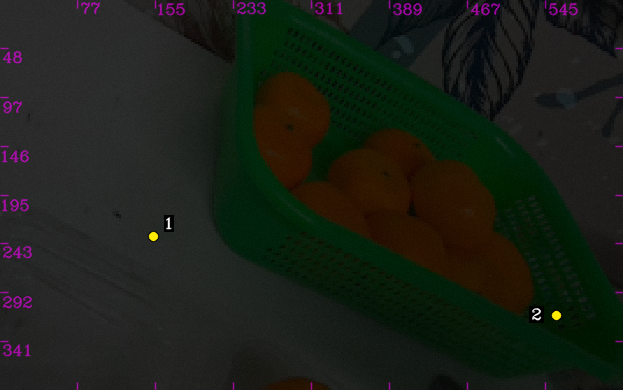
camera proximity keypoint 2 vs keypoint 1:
Keypoint 1
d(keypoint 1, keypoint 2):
0.375 m
